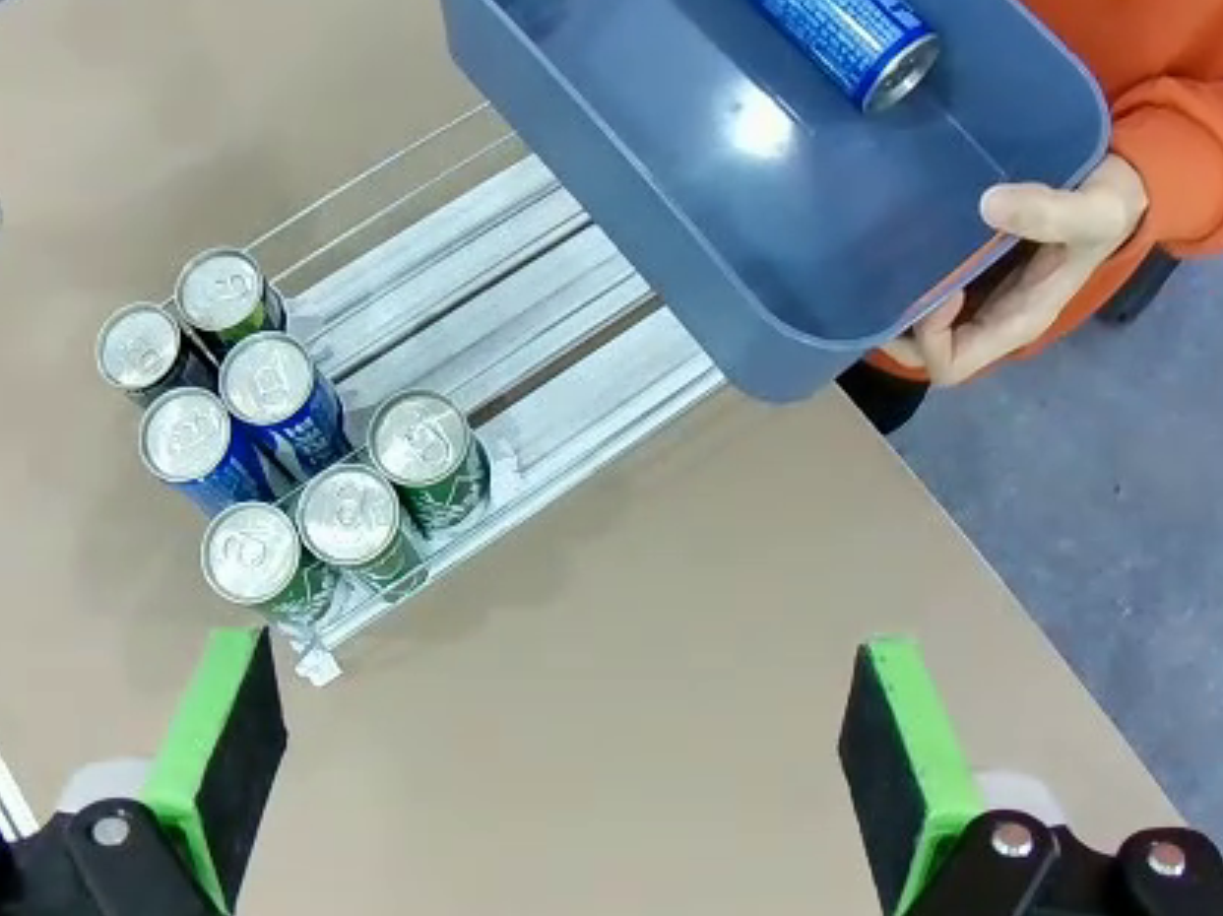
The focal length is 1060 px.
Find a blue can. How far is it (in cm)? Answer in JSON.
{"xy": [196, 447], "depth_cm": 53.3}
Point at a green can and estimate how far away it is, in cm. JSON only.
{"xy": [261, 571], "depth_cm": 50.9}
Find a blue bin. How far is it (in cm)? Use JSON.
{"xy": [799, 226], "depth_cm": 49.4}
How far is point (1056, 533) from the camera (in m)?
1.551
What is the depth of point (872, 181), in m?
0.499
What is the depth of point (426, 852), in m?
0.589
